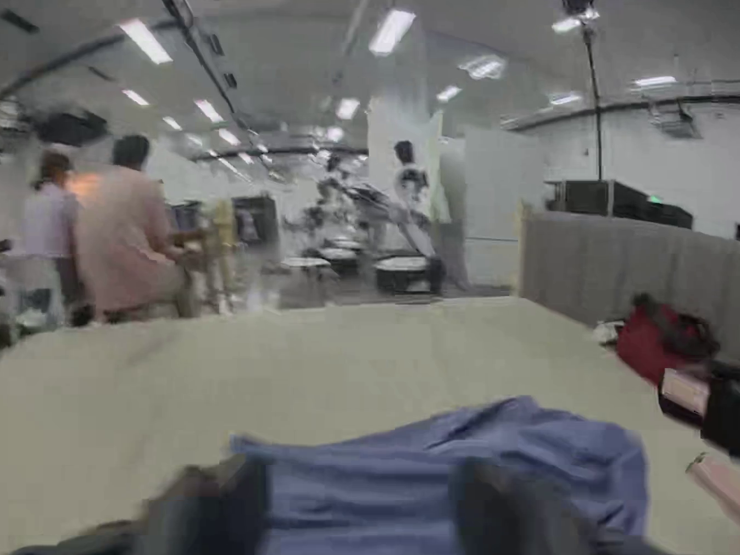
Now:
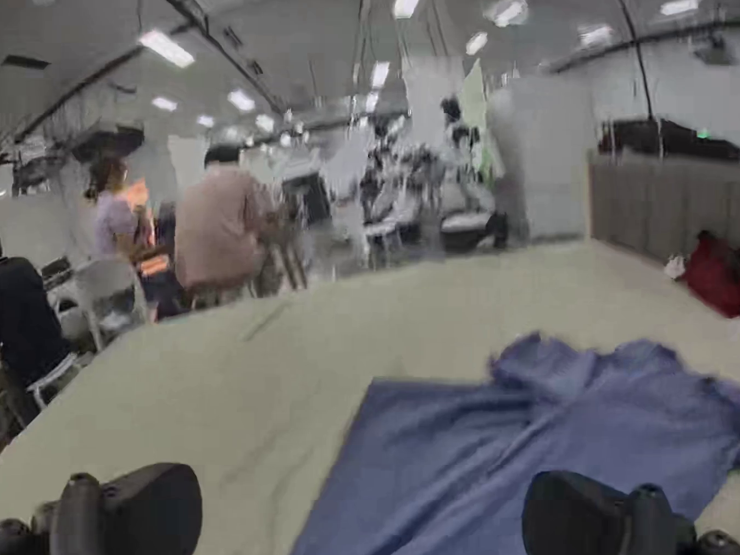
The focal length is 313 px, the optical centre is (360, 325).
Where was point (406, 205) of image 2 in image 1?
[348, 241]
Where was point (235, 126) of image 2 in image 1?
[200, 135]
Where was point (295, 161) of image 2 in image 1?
[251, 181]
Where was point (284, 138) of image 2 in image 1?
[243, 156]
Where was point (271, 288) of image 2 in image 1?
[188, 311]
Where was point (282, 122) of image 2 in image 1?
[246, 139]
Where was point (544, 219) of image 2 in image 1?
[481, 270]
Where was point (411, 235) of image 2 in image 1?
[349, 270]
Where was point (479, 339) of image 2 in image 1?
[357, 401]
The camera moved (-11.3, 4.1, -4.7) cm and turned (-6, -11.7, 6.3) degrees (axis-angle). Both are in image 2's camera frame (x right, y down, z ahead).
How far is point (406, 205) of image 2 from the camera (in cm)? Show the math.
In image 1: (348, 241)
Lens distortion: small
With the camera's turn undone = (348, 241) rotated by (6, 11.7, -6.3) degrees = (402, 202)
Shift in x = 402 - 406 = -4 px, too small to triangulate
Estimated depth ~ 425.7 cm
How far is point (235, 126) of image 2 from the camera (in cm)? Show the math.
In image 1: (200, 135)
Lens distortion: too large to triangulate
Estimated depth ~ 649.8 cm
